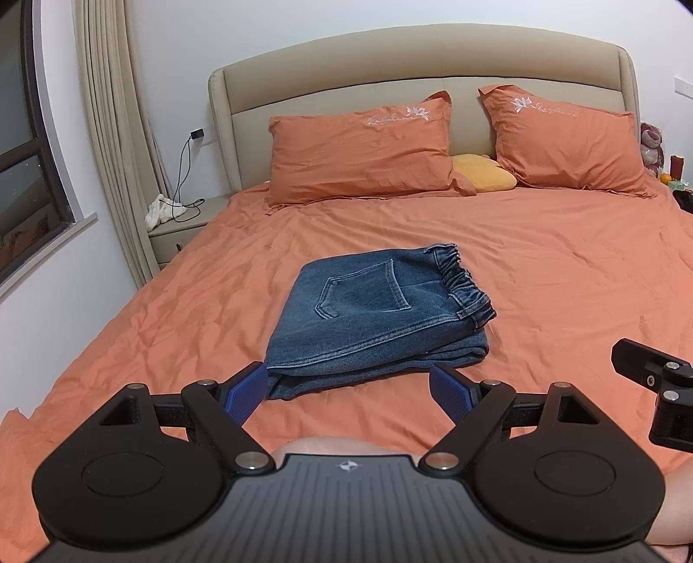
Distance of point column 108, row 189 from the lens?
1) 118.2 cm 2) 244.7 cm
1
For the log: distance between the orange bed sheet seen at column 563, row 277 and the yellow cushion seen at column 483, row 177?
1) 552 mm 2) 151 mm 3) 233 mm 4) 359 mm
1
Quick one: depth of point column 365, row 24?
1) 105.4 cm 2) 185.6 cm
1
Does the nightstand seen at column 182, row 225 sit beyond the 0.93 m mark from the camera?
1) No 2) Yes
2
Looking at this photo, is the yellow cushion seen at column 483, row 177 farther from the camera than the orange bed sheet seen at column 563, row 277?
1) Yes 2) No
1
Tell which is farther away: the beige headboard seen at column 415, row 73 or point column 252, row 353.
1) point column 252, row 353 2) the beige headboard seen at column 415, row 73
2
